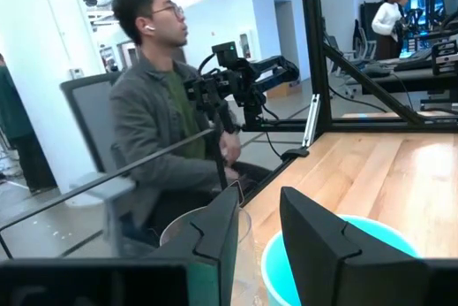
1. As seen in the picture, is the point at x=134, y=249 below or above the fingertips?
Below.
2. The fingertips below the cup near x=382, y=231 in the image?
No.
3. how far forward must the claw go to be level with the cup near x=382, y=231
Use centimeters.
4.8 centimeters.
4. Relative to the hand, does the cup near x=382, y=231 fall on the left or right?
Right.
